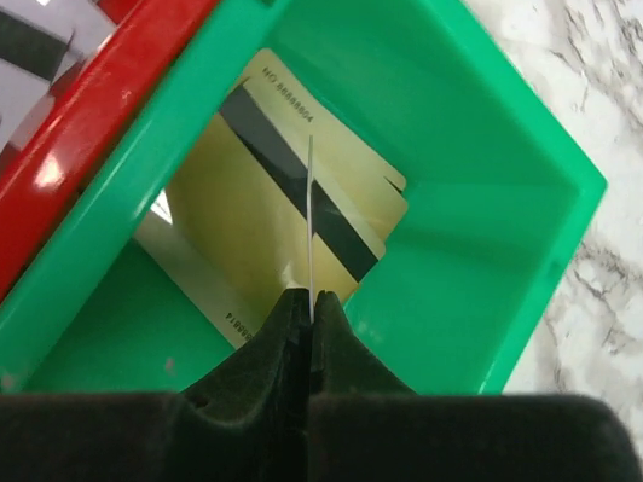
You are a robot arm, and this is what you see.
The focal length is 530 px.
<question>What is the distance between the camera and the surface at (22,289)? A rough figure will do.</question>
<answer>9 cm</answer>
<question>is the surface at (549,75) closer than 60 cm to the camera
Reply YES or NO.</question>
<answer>YES</answer>
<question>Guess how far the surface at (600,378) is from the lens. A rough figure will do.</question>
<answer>30 cm</answer>
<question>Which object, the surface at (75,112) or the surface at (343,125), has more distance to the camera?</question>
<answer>The surface at (343,125)</answer>
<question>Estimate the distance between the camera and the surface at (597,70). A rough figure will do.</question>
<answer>27 cm</answer>
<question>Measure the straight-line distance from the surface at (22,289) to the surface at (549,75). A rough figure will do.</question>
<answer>25 cm</answer>
